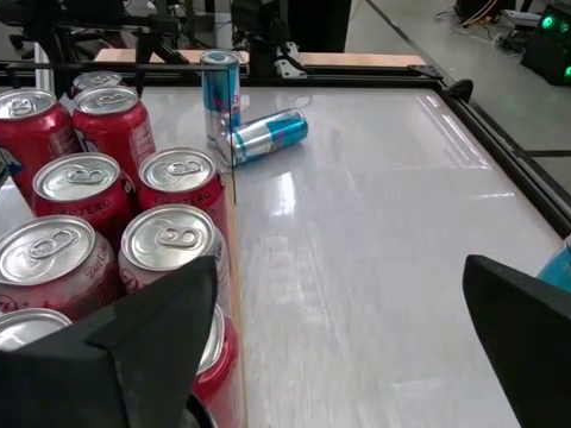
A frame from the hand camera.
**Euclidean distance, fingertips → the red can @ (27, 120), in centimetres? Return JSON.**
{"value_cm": 32.9}

